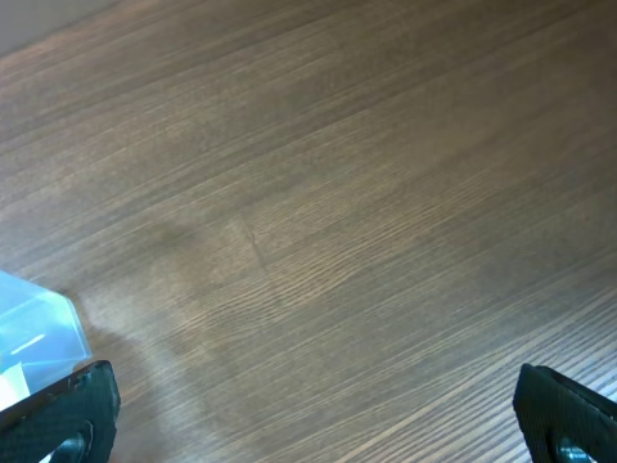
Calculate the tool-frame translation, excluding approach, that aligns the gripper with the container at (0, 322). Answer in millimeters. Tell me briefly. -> It's 212 millimetres left and 94 millimetres down.
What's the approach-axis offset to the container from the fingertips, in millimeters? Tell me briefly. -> Approximately 145 millimetres.
